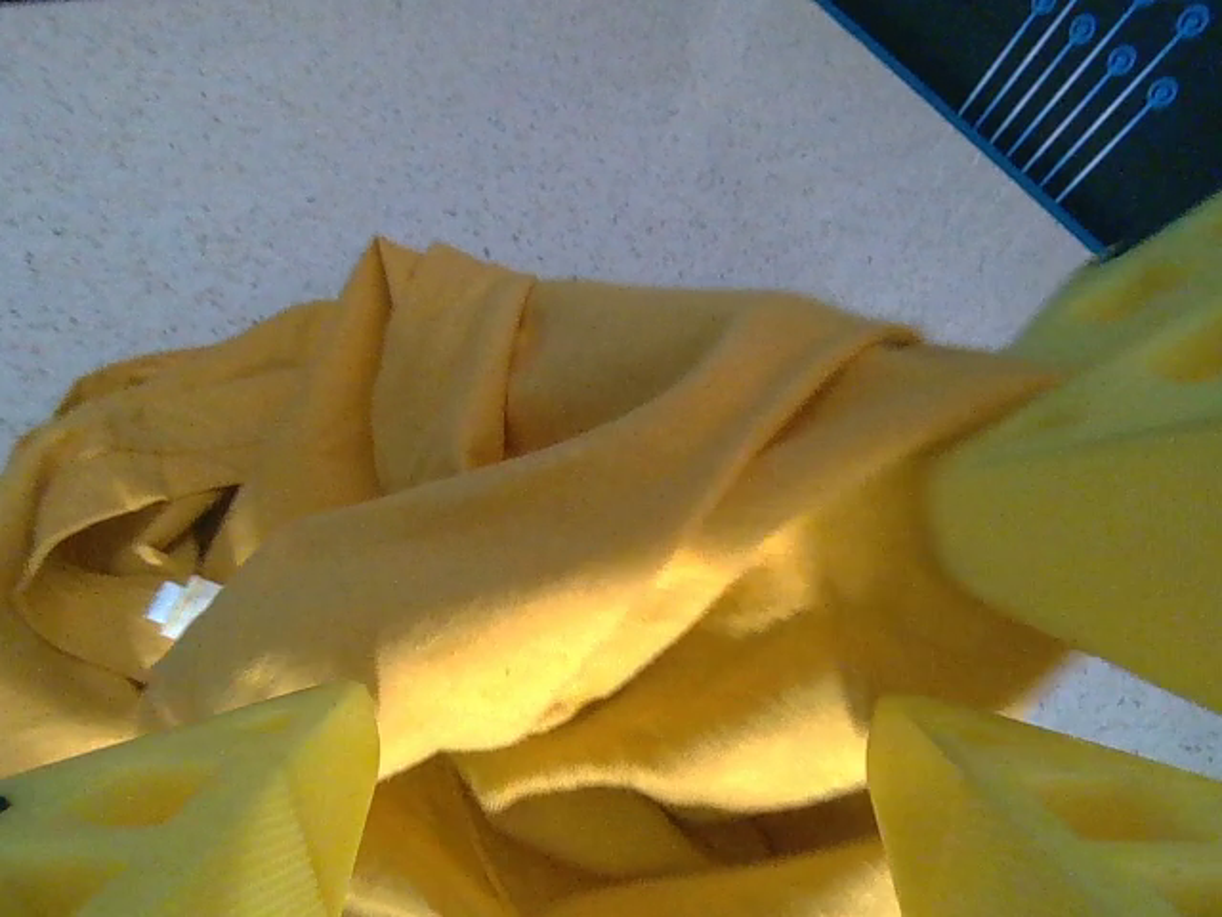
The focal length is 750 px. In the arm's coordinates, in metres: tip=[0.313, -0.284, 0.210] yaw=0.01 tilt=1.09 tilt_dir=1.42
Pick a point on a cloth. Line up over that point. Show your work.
Cloth: pixel (600, 526)
Where the gripper would land: (574, 770)
Offset right in the image: about -0.006 m (as if seen from straight overhead; perspective puts the point's pixel right of the landing spot)
Offset up in the image: about 0.023 m
Image right, in the arm's axes = (cos(yaw), sin(yaw)) = (cos(0.01), sin(0.01)) = (1.000, 0.010)
Image up, in the arm's axes = (-sin(yaw), cos(yaw)) = (-0.010, 1.000)
Move = offset right * image right + offset up * image up = -0.006 * (1.000, 0.010) + 0.023 * (-0.010, 1.000) = (-0.006, 0.023) m
Target = tip + move = (0.313, -0.284) + (-0.006, 0.023) = (0.307, -0.261) m
Distance to move = sqrt((-0.006)^2 + 0.023^2) = 0.024 m
Lined up before the move (within 0.02 m)? 0.024 >= 0.02, so no
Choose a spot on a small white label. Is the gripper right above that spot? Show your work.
Small white label: pixel (176, 606)
Where the gripper would land: (574, 770)
Offset right in the image: about -0.091 m
Offset up in the image: about 0.054 m
Image right, in the arm's axes = (cos(yaw), sin(yaw)) = (cos(0.01), sin(0.01)) = (1.000, 0.010)
Image up, in the arm's axes = (-sin(yaw), cos(yaw)) = (-0.010, 1.000)
Move = offset right * image right + offset up * image up = -0.091 * (1.000, 0.010) + 0.054 * (-0.010, 1.000) = (-0.092, 0.053) m
Target = tip + move = (0.313, -0.284) + (-0.092, 0.053) = (0.221, -0.231) m
Distance to move = sqrt((-0.092)^2 + 0.053^2) = 0.106 m
Lined up (within 0.02 m)? 0.106 >= 0.02, so no
